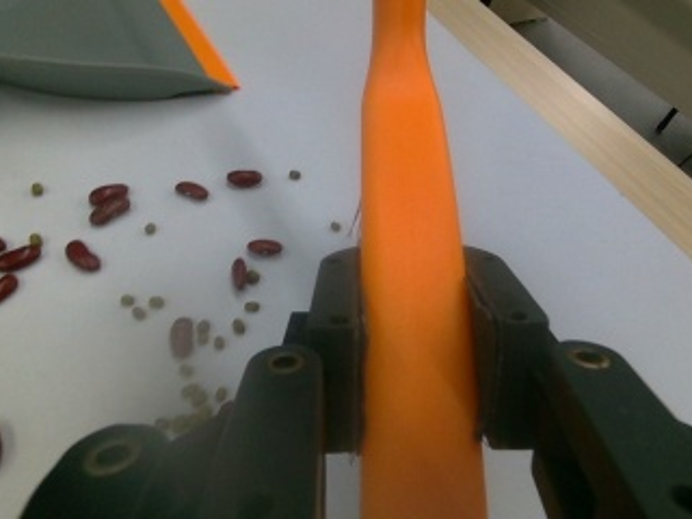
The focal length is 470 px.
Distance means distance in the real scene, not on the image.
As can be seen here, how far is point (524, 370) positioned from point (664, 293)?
20.1cm

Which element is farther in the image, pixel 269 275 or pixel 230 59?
pixel 230 59

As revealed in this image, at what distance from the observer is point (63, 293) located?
0.181m

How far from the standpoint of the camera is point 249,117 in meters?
0.256

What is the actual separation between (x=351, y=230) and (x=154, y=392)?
0.107 metres

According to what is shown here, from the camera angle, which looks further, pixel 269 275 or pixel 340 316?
pixel 269 275

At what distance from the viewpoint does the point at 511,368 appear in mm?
74

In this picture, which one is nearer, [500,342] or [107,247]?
[500,342]

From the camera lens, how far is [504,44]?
0.392 meters

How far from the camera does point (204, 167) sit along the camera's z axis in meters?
0.230

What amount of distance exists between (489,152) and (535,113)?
6.2 cm

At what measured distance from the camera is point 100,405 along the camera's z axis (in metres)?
0.159

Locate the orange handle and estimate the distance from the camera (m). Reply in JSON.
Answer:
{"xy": [416, 269], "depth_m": 0.086}

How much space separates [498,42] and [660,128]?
4.505ft

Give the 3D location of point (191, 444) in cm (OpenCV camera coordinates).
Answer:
(-2.1, 2.5, 6.5)

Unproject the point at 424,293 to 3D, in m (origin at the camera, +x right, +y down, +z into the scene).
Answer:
(0.014, 0.006, 0.085)

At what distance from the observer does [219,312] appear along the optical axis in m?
0.186

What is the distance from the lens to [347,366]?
7.6 centimetres
